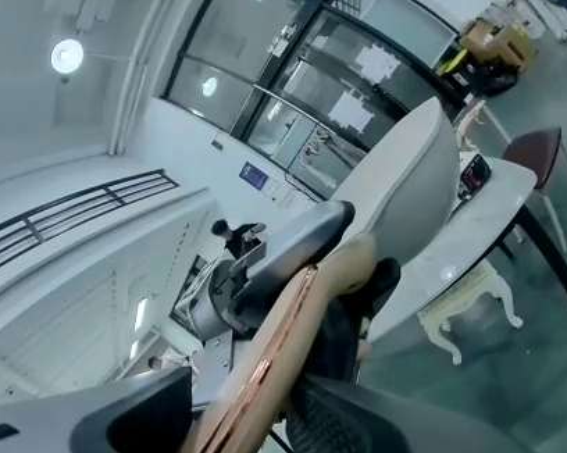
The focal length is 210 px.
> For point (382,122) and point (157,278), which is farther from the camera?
Point (157,278)
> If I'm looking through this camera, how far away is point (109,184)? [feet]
8.2 ft
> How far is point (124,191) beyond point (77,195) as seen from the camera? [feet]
1.9 ft
